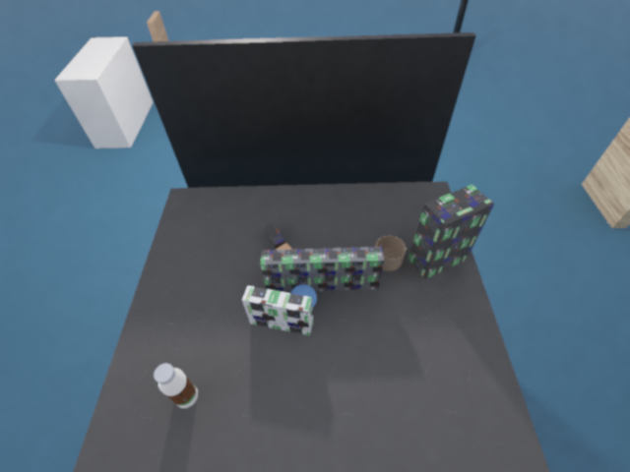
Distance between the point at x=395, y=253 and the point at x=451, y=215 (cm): 20 centimetres
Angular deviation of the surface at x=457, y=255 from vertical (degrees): 0°
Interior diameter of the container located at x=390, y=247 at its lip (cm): 7 centimetres
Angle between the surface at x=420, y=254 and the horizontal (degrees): 90°
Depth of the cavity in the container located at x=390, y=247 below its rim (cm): 4 centimetres
